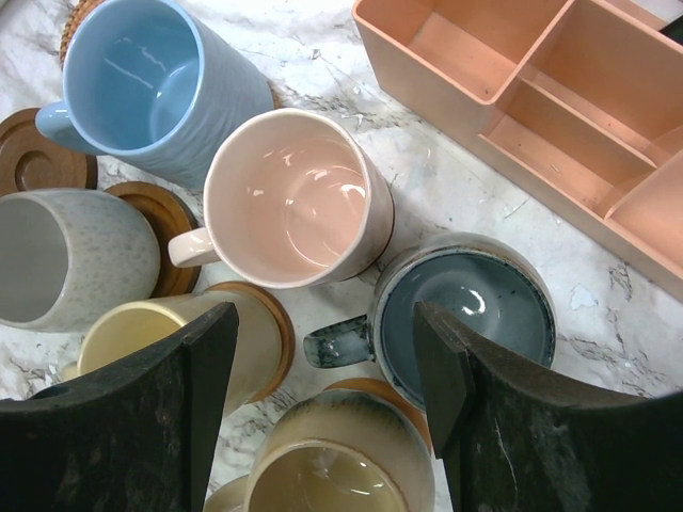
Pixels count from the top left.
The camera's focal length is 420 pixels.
- L/R of the grey-teal cup at 465,272 w.r.t. gripper: right
- forward distance from fingertips along the gripper's axis to the brown ringed coaster at 167,213 (inches): 5.8
- gripper lateral delta to the brown ringed coaster at 167,213 (inches; count left as positive): 4.9
- the grey-teal cup at 465,272 depth estimate (inches): 10.3
